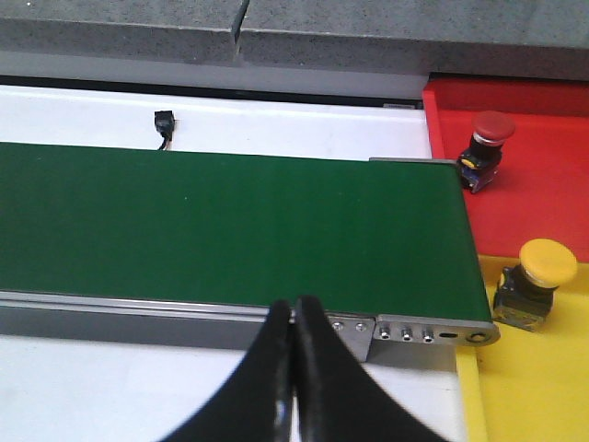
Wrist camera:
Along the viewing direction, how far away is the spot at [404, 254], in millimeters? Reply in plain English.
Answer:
The z-distance from the camera to the spot at [404, 254] is 333 millimeters.
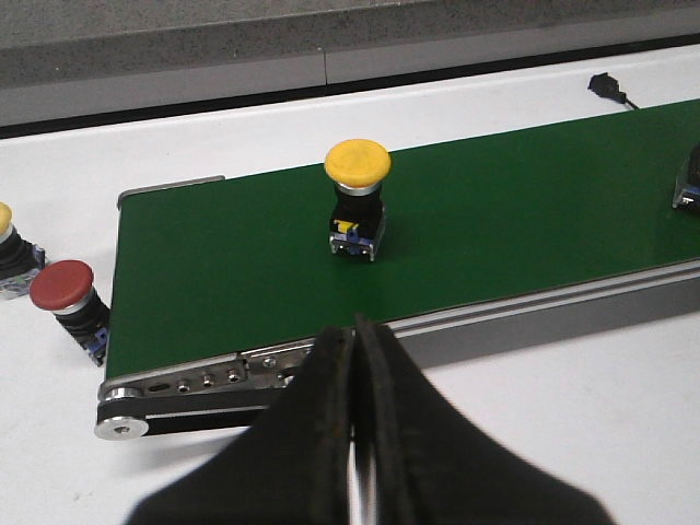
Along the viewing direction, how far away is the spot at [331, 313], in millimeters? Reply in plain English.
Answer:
The z-distance from the camera to the spot at [331, 313] is 326 millimeters.
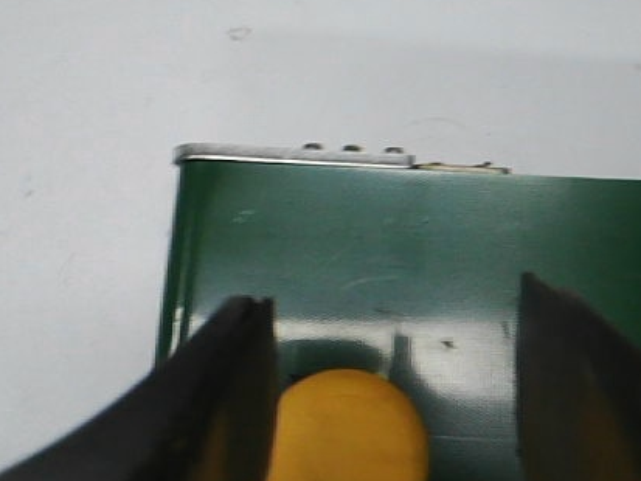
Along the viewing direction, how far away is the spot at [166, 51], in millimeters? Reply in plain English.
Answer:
The z-distance from the camera to the spot at [166, 51] is 329 millimeters.
